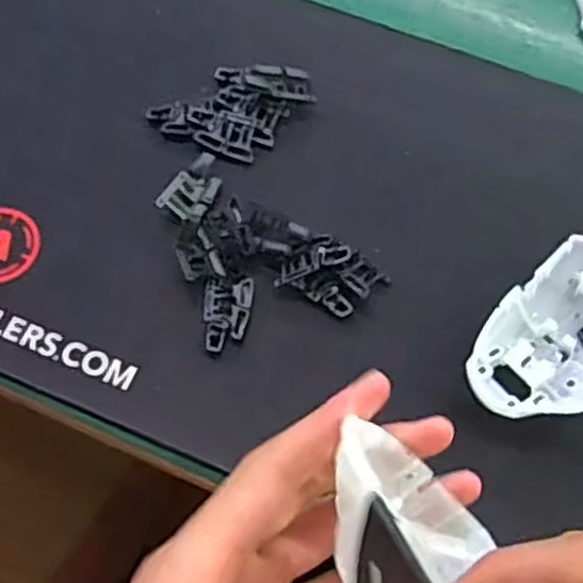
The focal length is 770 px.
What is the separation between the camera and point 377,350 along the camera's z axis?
421 mm

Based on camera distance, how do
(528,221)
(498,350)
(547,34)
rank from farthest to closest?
1. (547,34)
2. (528,221)
3. (498,350)

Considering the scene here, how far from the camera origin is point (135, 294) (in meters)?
0.433

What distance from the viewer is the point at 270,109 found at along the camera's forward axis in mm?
478

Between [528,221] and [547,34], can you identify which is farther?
[547,34]

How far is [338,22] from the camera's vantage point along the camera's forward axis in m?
0.520

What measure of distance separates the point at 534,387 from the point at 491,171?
141 millimetres

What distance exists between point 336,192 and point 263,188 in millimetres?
42

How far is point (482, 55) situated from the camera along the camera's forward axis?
51.4 cm

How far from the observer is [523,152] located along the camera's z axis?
46.8 centimetres

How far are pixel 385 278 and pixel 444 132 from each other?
4.17 inches

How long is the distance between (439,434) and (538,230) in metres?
0.228

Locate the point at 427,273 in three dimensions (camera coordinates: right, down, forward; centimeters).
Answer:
(7.7, -0.9, 43.8)

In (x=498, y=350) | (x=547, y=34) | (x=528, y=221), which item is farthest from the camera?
(x=547, y=34)

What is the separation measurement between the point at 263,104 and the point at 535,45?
18.7 cm

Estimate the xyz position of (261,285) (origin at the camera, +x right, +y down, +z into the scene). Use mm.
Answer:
(-17, -2, 429)

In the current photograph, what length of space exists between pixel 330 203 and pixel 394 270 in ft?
0.181

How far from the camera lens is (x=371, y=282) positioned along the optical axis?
0.430m

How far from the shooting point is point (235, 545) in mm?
212

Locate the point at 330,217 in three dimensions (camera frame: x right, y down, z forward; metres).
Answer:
(0.022, -0.040, 0.449)

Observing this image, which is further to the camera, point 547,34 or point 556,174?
point 547,34

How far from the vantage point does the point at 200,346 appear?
0.421 metres

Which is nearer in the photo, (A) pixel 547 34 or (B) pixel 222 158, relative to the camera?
(B) pixel 222 158
